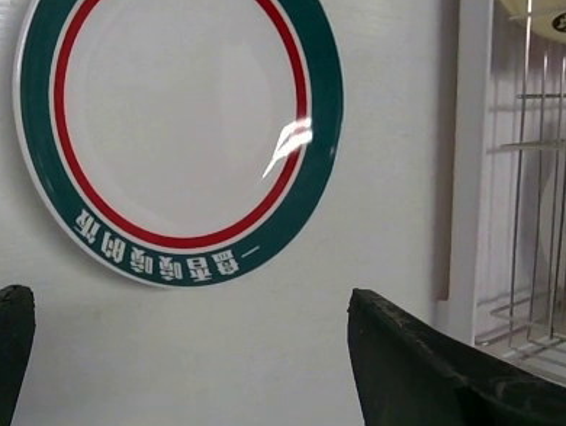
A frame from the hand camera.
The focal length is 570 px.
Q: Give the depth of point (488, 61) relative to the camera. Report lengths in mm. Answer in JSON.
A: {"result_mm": 431}
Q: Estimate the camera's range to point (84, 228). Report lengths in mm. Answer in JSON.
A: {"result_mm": 269}
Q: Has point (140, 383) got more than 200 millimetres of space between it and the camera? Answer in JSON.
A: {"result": true}
